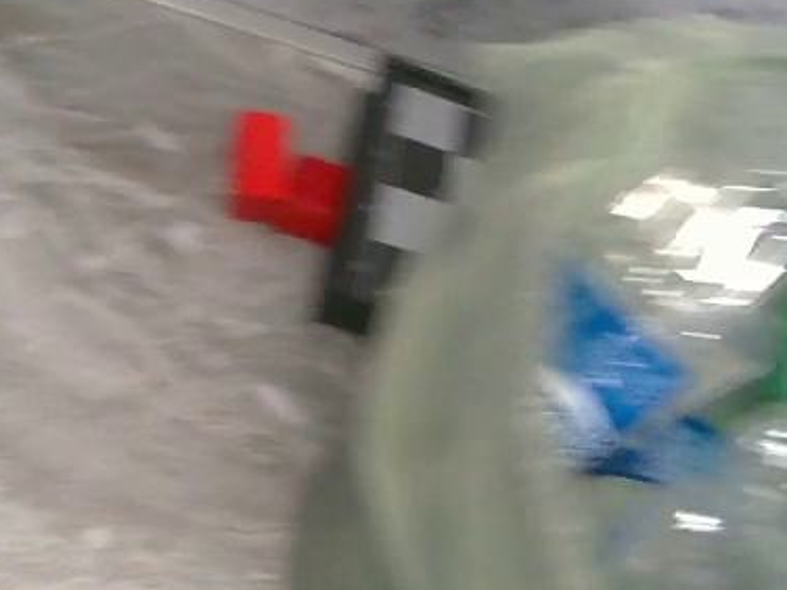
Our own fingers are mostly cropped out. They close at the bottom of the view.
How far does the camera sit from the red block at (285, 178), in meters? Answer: Approximately 0.482 m.
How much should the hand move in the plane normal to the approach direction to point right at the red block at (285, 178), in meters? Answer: Move 0.054 m to the left and 0.086 m down.
